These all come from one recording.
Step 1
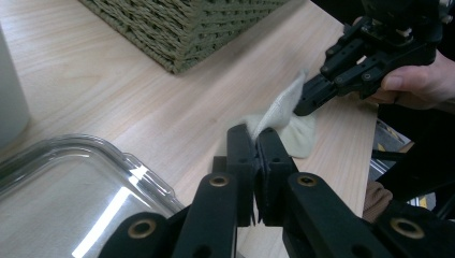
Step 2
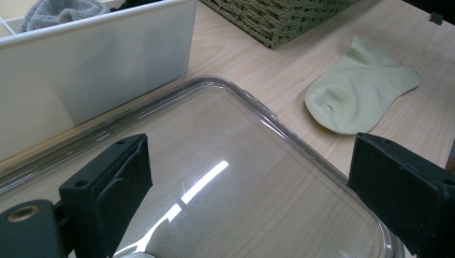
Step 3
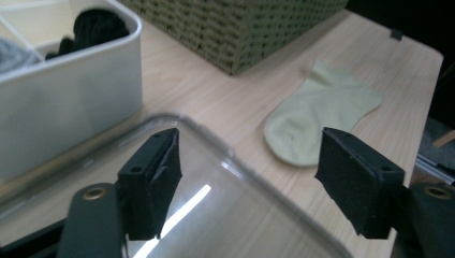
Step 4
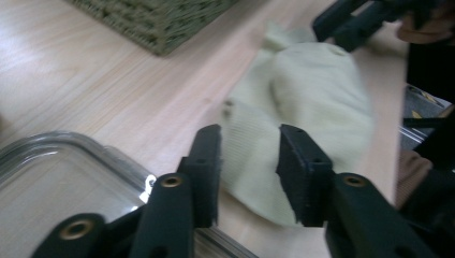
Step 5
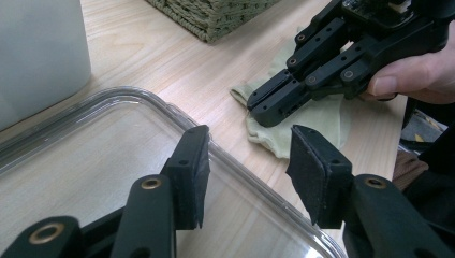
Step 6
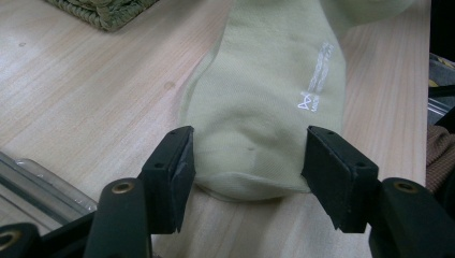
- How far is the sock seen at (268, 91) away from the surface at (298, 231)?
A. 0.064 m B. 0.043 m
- A
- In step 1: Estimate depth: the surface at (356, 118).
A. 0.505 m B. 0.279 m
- B
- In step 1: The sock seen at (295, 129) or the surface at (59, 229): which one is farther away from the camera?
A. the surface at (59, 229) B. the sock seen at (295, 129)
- B
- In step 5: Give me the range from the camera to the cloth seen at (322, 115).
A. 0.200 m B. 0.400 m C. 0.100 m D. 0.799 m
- A
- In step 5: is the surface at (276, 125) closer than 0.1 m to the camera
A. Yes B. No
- B
